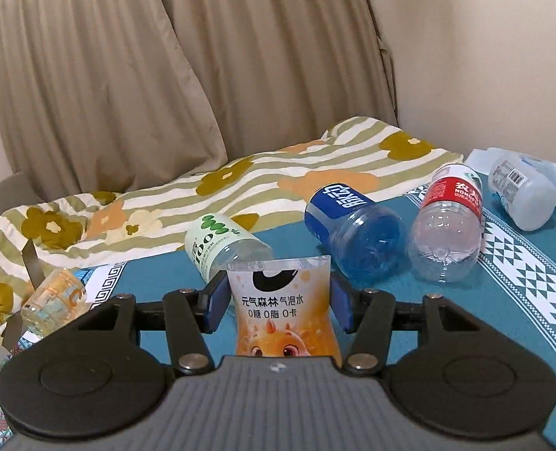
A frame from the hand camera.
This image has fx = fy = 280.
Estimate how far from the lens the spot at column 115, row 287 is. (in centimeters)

32.0 centimetres

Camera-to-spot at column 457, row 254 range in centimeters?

19.0 centimetres

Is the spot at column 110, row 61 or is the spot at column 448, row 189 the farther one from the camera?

the spot at column 110, row 61

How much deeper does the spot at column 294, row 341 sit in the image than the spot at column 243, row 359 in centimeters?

5.6 centimetres

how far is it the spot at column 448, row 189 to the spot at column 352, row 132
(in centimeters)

104.7 centimetres

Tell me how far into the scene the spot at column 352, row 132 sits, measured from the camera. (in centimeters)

117.8 centimetres

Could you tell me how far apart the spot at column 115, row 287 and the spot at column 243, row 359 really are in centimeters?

33.2 centimetres

